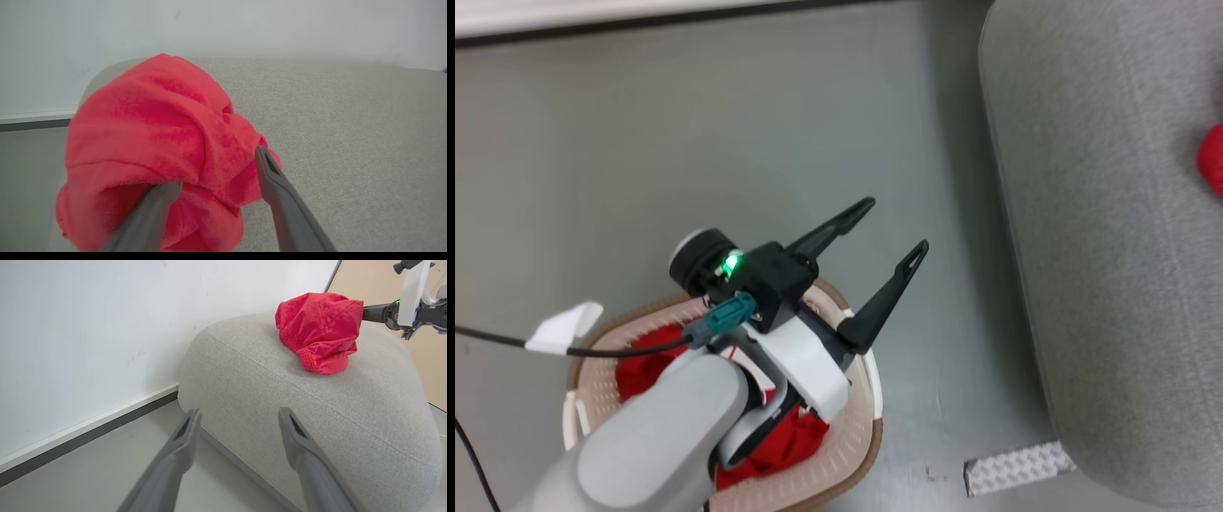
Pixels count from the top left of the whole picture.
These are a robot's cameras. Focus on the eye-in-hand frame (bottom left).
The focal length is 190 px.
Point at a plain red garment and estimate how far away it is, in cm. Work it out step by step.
Position in the image: (320, 332)
Endpoints: (309, 371), (322, 293)
Size in the image = sqrt((322 - 309)**2 + (371 - 293)**2) = 79 px
Real size ~ 14.3 cm
Distance from the camera = focal length * real size / size in the image = 190 * 14.3 / 79 = 34.4 cm
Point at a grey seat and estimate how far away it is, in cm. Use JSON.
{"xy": [336, 417], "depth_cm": 30.7}
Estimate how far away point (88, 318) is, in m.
0.34
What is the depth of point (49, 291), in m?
0.27
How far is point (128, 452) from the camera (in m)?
0.49
